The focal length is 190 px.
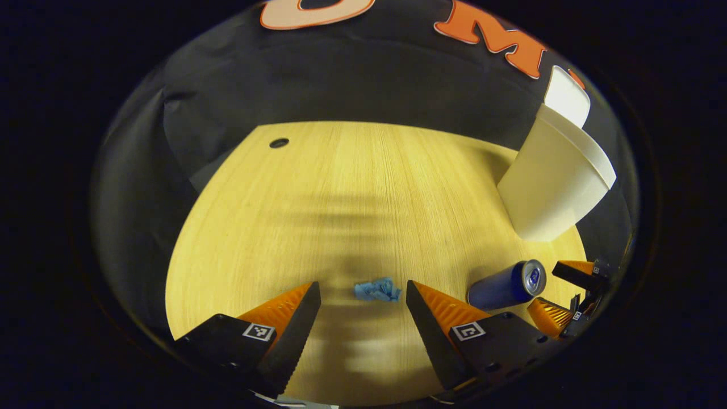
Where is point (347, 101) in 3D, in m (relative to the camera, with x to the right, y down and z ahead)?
(-0.043, -0.325, 0.415)

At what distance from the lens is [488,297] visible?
0.466ft

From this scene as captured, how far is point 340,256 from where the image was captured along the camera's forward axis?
21.1 cm

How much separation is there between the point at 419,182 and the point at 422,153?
0.104m

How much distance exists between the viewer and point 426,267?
204 millimetres

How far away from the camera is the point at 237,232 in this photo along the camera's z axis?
0.217m

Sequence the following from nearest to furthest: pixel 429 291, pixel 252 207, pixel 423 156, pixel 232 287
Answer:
pixel 429 291
pixel 232 287
pixel 252 207
pixel 423 156

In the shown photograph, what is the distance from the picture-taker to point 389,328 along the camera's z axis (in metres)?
0.156

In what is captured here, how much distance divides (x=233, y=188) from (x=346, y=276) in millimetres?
270

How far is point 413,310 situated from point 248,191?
1.014 ft

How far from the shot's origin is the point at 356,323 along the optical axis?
160mm

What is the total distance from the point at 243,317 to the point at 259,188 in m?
0.253

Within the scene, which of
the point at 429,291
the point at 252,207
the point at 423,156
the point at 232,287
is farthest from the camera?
the point at 423,156

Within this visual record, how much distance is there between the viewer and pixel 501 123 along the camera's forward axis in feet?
1.348

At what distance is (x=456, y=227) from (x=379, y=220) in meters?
0.119

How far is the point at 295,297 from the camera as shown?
11.4cm

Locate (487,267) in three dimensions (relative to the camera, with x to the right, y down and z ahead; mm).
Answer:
(186, 103, 207)

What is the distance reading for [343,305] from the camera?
0.565 feet

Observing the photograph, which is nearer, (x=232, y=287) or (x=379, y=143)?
(x=232, y=287)

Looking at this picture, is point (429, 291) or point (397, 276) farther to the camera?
point (397, 276)

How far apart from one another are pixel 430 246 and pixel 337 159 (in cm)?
23.7

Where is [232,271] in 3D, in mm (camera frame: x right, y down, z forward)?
(-175, 98, 179)

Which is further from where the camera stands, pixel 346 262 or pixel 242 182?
pixel 242 182
